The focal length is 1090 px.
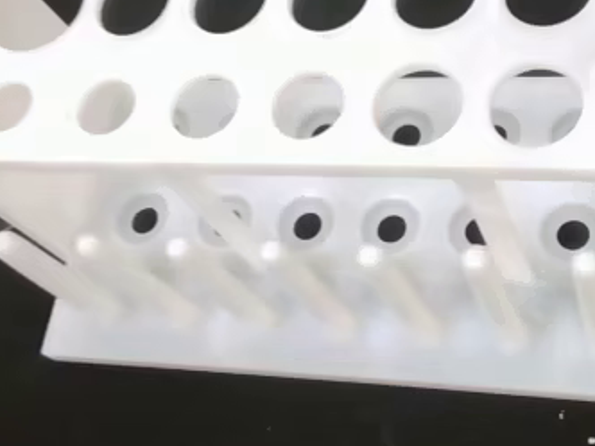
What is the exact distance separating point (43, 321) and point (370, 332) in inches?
4.62

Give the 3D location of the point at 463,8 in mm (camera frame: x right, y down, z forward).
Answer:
(57, -74, 370)

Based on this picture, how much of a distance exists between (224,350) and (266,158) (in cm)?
9.7

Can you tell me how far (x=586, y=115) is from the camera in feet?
0.800

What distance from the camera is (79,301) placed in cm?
34.8

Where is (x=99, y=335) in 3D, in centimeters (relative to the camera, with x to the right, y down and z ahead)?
(-6.4, 3.6, 36.3)

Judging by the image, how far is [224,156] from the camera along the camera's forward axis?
27.2 centimetres

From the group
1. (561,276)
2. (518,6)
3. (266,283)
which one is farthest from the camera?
(518,6)

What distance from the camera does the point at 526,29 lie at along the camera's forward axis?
25.8cm

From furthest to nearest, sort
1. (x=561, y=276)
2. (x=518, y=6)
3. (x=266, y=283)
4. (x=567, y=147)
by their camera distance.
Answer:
(x=518, y=6) → (x=266, y=283) → (x=561, y=276) → (x=567, y=147)

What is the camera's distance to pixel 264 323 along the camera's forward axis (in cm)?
34.1

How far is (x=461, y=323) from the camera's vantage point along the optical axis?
32.1 cm

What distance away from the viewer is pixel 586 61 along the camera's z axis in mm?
249

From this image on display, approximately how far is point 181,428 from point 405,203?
99 millimetres

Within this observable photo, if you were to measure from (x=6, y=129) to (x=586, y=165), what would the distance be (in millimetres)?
159

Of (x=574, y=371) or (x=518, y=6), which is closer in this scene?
(x=574, y=371)

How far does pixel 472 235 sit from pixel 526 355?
1.74 inches

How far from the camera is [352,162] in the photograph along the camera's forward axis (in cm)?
25.9

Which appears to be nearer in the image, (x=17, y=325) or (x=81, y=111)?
(x=81, y=111)

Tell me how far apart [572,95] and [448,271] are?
69 millimetres

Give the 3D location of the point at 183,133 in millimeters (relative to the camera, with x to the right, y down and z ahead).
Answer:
(-29, -23, 287)

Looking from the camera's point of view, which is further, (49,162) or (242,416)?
(242,416)

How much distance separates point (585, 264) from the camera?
252 mm
